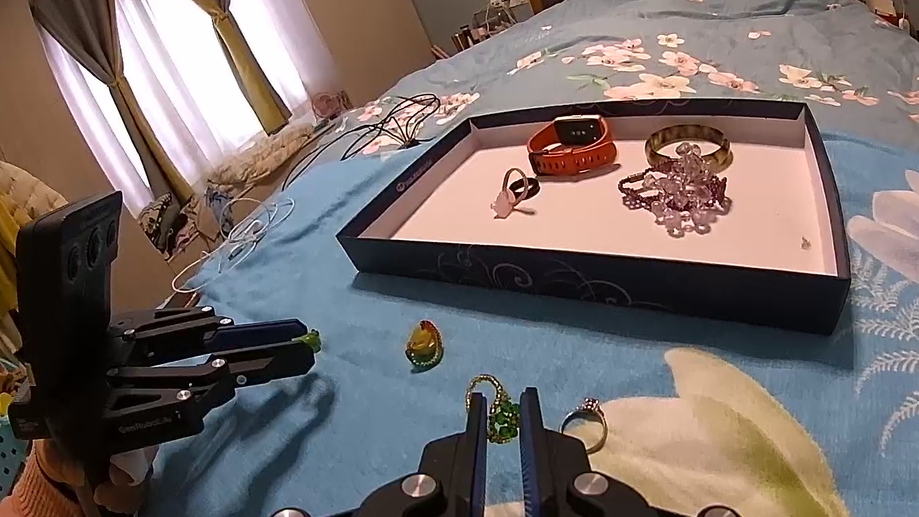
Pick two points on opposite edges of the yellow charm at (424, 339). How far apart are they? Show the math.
Physical span: about 2.6 cm
Endpoints: (424, 319), (424, 370)
Apparent span = 370 - 319 = 51 px
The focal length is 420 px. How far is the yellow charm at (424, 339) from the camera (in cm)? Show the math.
Depth = focal length * physical span / apparent span = 420 * 2.6 / 51 = 21.4 cm
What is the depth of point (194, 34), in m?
1.62
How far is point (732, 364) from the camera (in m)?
0.15
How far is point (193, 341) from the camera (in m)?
0.20
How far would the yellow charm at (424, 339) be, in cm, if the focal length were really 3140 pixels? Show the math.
Depth = focal length * physical span / apparent span = 3140 * 2.6 / 51 = 160.1 cm
